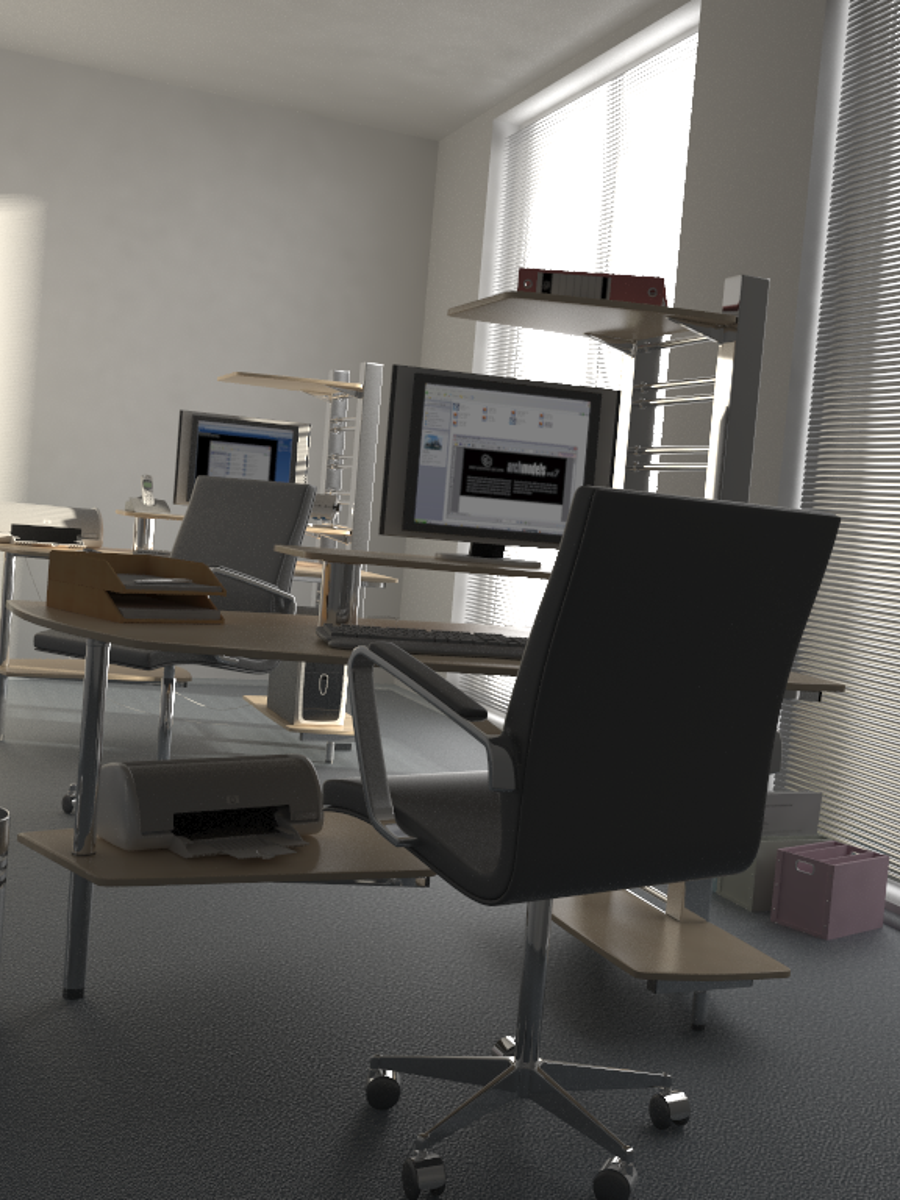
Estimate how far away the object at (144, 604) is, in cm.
281.1
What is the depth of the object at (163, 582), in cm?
273.7
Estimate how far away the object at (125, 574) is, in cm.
280.8
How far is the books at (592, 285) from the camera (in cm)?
315.7
